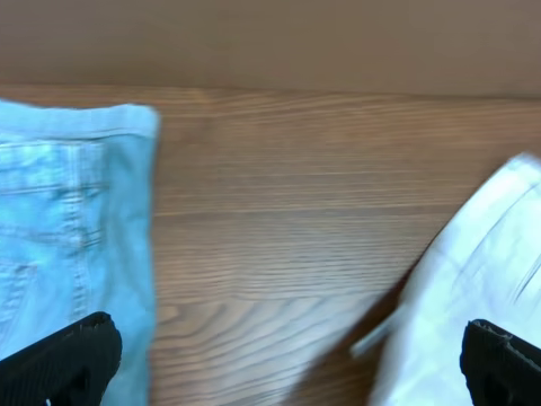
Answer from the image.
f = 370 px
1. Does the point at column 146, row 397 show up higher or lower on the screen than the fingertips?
lower
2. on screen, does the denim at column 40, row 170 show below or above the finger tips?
above
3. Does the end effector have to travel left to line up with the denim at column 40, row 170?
yes
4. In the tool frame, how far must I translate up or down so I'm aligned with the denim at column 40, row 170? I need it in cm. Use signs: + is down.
3.3
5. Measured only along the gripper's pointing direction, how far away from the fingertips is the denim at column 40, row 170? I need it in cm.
20.6
